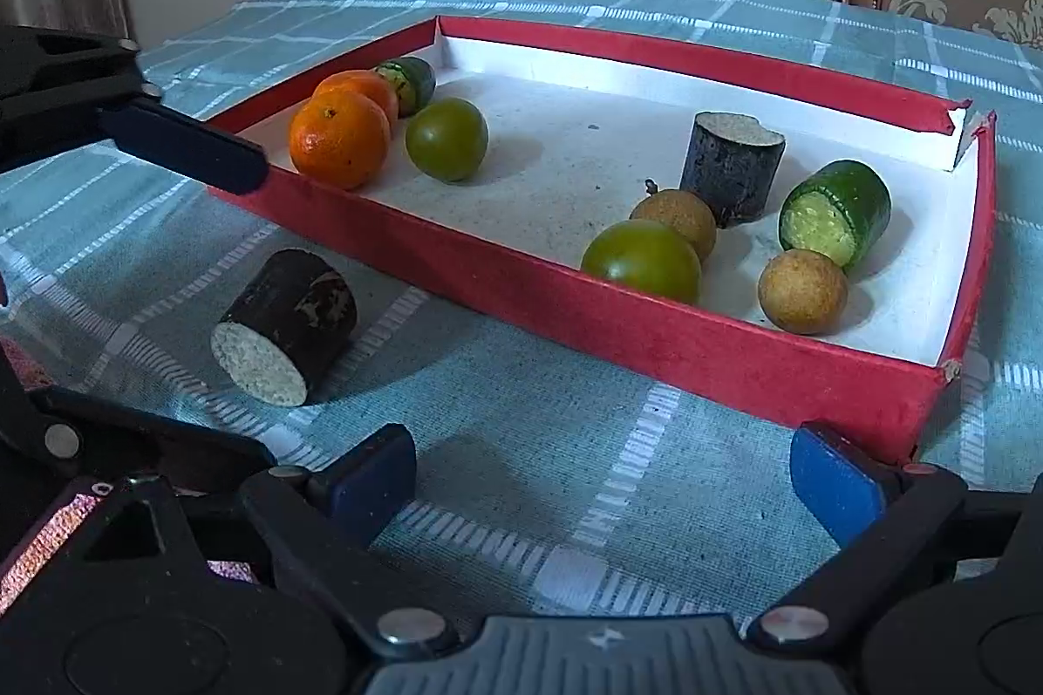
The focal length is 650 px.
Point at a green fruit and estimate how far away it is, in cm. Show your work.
Pixel: (646, 257)
Endpoints: (595, 238), (700, 273)
Size in the image = √((700 - 595)² + (273 - 238)²) = 111 px
True size ≈ 3.1 cm
Distance = focal length · true size / size in the image = 650 · 3.1 / 111 = 18.2 cm
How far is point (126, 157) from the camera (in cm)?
31.6
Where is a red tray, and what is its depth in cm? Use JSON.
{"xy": [583, 72], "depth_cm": 34.3}
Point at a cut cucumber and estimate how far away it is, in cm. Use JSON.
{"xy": [835, 214], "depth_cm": 19.9}
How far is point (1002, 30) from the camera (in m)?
0.72
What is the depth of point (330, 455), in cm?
15.6
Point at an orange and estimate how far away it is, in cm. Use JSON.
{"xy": [341, 135], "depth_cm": 24.2}
